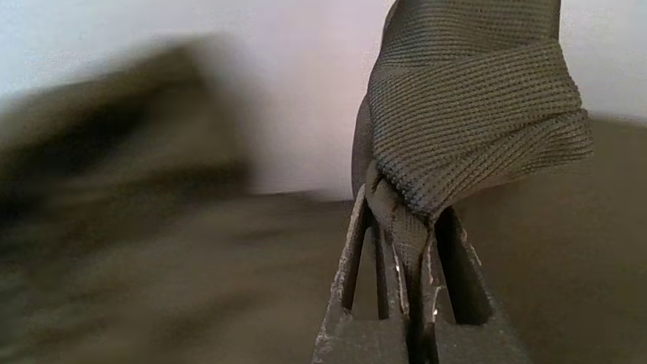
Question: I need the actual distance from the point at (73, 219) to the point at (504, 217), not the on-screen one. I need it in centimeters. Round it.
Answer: ~22 cm

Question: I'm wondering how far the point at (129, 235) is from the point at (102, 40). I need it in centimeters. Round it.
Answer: ~16 cm

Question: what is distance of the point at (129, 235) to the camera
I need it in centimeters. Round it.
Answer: ~23 cm

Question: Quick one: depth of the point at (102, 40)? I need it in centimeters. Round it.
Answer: ~32 cm

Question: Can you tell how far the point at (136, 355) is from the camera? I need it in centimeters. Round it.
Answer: ~21 cm

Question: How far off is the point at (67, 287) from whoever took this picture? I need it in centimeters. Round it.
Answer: ~23 cm

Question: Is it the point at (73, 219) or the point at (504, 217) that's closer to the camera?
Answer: the point at (504, 217)

